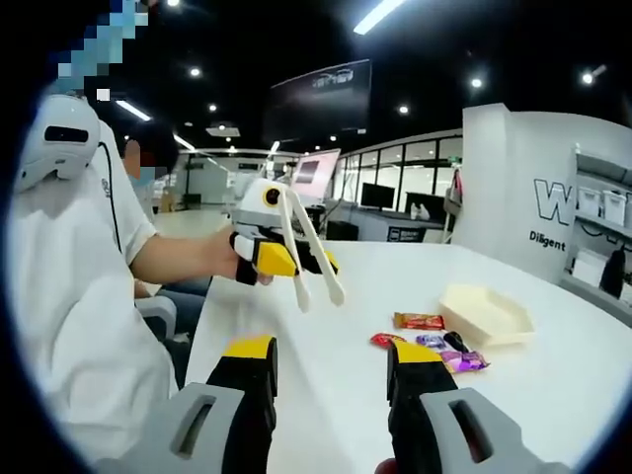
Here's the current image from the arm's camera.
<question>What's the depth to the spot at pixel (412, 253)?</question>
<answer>77 centimetres</answer>
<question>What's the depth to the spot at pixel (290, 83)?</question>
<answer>81 centimetres</answer>
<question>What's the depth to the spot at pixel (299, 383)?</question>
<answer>18 centimetres</answer>
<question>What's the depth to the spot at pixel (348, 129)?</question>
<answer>70 centimetres</answer>
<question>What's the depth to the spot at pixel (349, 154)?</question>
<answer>542 centimetres</answer>
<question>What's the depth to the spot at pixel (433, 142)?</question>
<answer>345 centimetres</answer>
